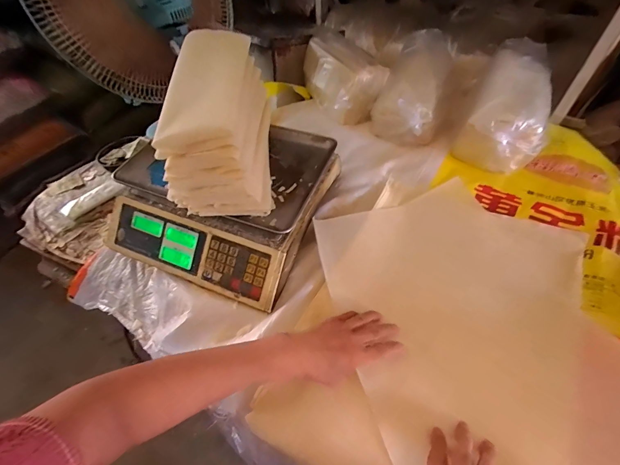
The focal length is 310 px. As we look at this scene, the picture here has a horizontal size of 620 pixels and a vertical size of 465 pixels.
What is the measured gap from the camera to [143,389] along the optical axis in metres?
0.32

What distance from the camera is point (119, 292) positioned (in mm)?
589

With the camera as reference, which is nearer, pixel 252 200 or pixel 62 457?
pixel 62 457

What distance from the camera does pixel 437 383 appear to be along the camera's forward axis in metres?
0.42

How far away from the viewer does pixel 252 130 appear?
46.9cm

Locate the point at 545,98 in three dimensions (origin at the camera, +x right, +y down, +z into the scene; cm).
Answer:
(44.9, -25.6, 58.8)

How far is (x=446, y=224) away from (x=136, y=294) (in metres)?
0.58

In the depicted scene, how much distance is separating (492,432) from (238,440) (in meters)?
0.33

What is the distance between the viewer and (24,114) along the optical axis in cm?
121.1

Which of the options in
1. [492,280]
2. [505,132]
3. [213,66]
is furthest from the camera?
[505,132]

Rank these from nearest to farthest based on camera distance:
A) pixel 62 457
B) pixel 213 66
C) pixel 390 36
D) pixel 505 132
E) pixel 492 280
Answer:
pixel 62 457 < pixel 213 66 < pixel 492 280 < pixel 505 132 < pixel 390 36

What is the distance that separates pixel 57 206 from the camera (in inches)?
29.86

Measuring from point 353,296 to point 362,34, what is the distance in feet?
2.55

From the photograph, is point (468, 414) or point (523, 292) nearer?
point (468, 414)

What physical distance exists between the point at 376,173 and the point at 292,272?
0.941 ft

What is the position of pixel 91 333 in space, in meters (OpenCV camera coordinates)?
(-0.713, 0.329, 1.005)

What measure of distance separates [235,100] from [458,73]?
607 millimetres

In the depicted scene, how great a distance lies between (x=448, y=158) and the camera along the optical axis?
2.161 ft

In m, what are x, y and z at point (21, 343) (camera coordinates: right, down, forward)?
(-1.028, 0.395, 1.100)

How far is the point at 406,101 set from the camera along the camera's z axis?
64.2cm

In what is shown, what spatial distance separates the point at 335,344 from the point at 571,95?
759mm

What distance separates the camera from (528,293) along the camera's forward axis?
471 millimetres
